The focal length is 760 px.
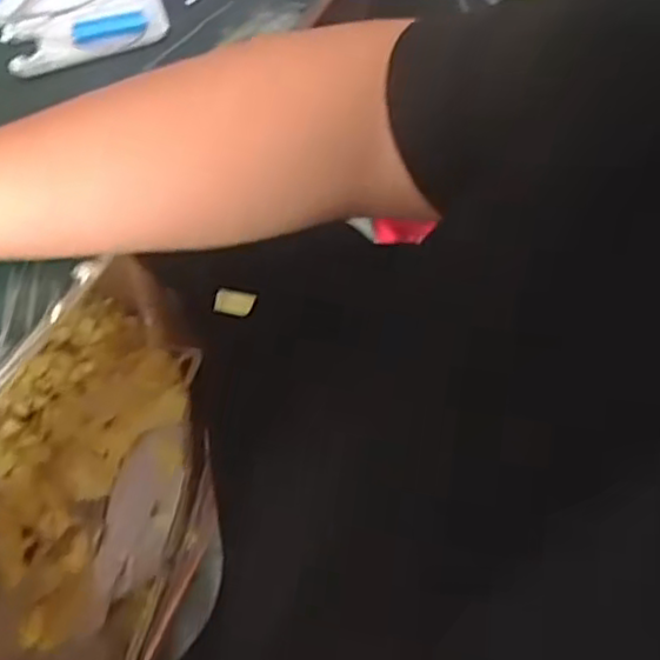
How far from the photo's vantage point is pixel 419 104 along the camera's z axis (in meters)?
0.401

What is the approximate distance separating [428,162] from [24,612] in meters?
0.620

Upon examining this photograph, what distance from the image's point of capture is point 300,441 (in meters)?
0.639

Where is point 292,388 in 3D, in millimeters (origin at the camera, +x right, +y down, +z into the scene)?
(-35, 43, 636)

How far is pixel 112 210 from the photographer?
0.386m

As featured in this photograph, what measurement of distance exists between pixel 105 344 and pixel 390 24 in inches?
23.09

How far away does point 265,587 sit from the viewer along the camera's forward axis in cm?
62.2

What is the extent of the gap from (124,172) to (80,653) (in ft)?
1.951

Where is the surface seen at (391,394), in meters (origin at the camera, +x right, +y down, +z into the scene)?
(0.042, 0.045, 0.630)

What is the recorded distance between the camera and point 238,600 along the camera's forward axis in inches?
24.29

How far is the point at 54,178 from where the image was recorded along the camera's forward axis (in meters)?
0.364

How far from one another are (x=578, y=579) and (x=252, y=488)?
39.0cm

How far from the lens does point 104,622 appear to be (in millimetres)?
814

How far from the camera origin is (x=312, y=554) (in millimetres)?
631

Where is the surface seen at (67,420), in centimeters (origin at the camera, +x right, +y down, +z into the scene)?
(-29.3, 9.7, 83.7)

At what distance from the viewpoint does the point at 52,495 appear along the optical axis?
2.634ft
